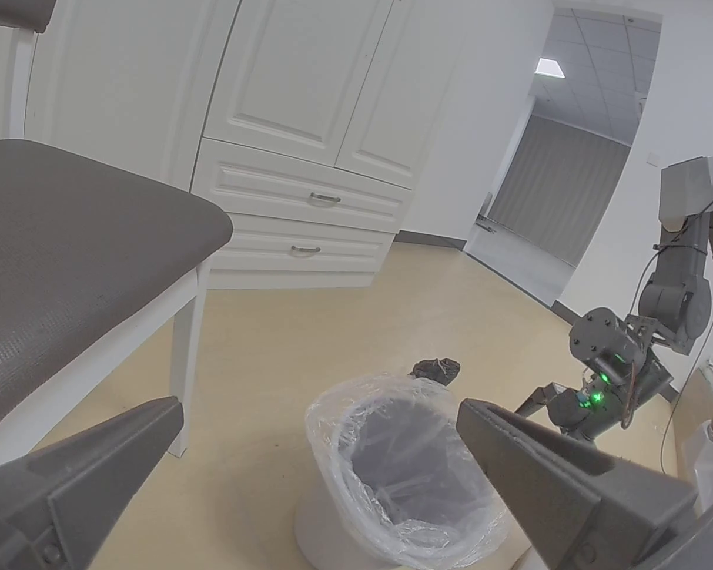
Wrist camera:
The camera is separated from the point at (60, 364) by 9.4 cm.
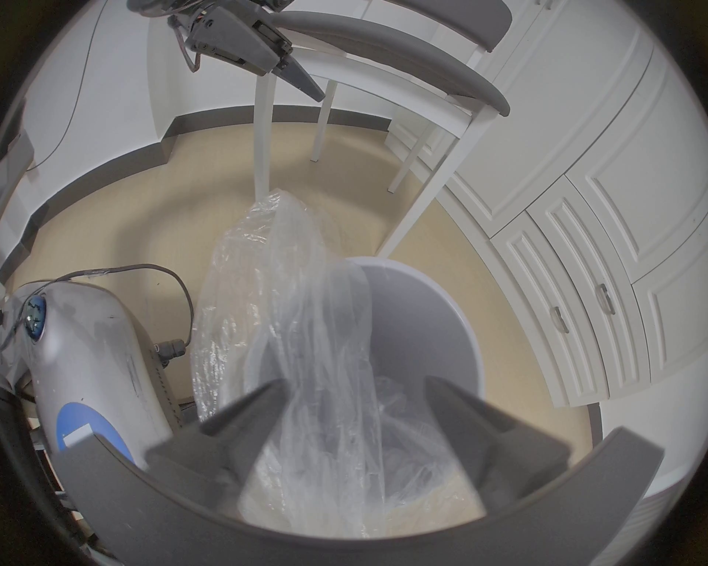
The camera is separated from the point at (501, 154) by 48.2 cm.
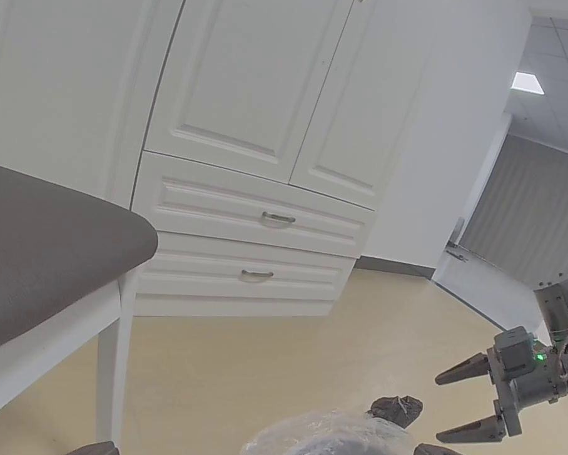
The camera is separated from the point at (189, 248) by 82.3 cm.
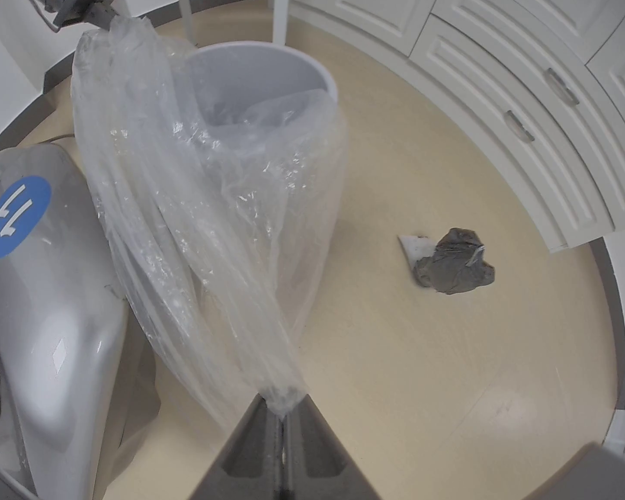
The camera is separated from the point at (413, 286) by 42.8 cm.
